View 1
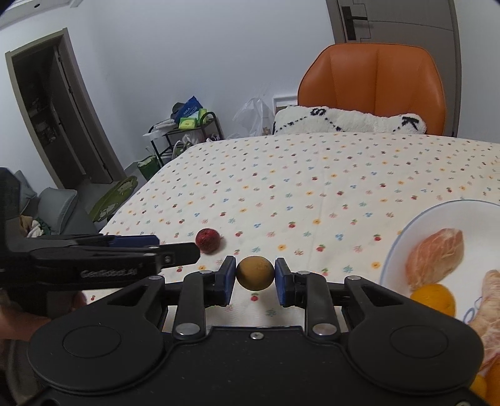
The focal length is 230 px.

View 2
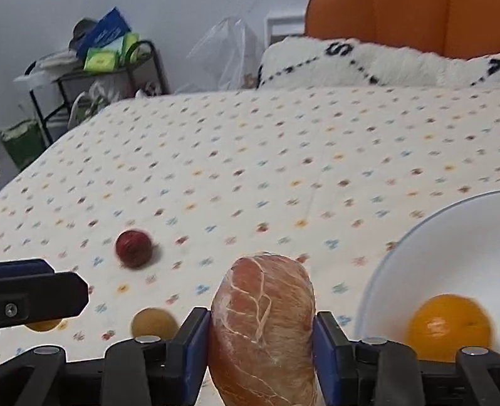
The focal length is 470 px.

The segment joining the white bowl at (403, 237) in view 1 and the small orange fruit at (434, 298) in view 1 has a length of 54 mm.
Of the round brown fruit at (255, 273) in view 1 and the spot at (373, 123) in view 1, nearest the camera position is the round brown fruit at (255, 273) in view 1.
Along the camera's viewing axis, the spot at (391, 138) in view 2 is 383 mm out.
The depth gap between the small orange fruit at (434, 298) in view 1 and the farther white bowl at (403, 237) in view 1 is 43 mm.
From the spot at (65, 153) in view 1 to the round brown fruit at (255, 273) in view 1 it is 3869 mm.
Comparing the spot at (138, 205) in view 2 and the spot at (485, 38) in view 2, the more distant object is the spot at (485, 38) in view 2.
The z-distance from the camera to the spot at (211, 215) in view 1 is 285 mm.
